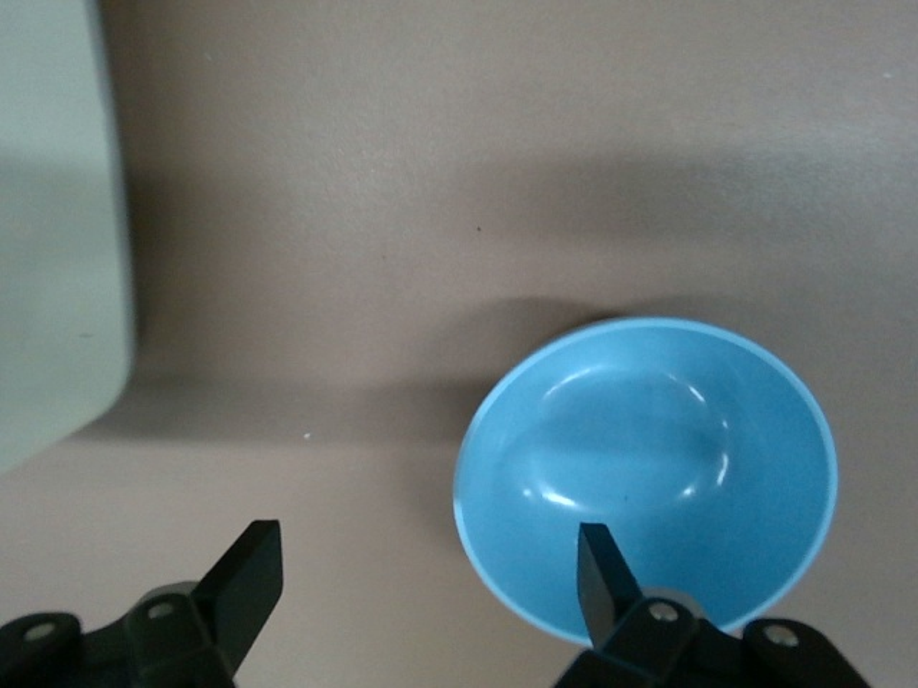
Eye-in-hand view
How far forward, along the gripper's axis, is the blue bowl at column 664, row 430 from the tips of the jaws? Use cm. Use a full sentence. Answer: Projected onto the approach axis, the distance from the fingertips to the blue bowl comes to 7.6 cm.
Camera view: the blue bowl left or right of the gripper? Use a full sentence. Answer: Relative to my fingers, the blue bowl is on my right.
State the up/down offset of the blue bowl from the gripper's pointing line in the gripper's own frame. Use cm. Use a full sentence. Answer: In the gripper's frame, the blue bowl sits relative to its pointing line, up or down, at 2.1 cm up.
